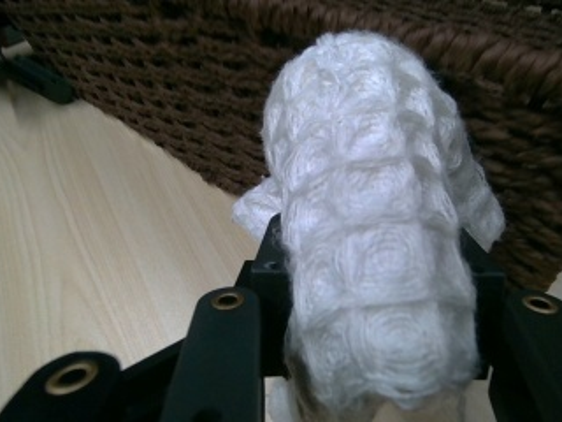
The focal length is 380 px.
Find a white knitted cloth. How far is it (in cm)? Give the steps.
Pixel: (376, 189)
Edges: (306, 51), (435, 394)
Size in the image = √((435 - 306)² + (394 - 51)²) = 366 px
Real size ≈ 6.7 cm
Depth = focal length × real size / size in the image = 380 × 6.7 / 366 = 7.0 cm
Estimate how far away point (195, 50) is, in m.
0.147
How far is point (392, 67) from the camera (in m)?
0.072
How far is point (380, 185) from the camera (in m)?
0.065
